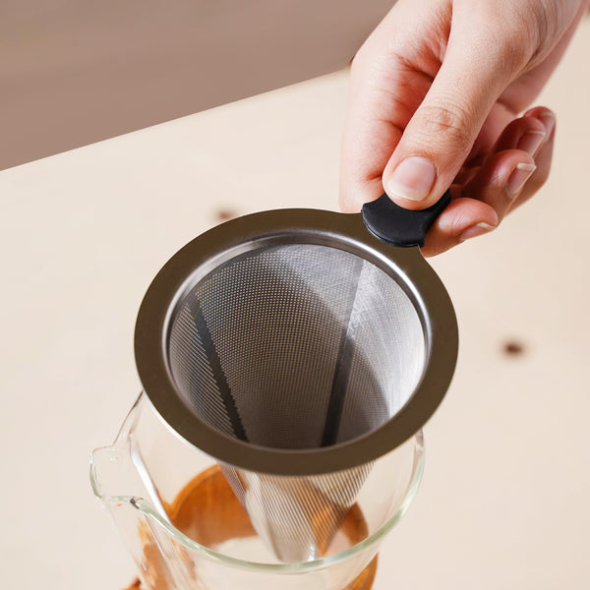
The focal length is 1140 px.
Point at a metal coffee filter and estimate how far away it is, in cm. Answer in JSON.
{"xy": [295, 364], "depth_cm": 41.1}
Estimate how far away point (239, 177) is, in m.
0.55
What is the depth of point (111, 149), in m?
0.56
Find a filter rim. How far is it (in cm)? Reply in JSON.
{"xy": [294, 233], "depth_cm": 37.5}
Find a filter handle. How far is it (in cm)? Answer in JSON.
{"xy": [400, 220], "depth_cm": 38.6}
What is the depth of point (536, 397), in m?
0.47
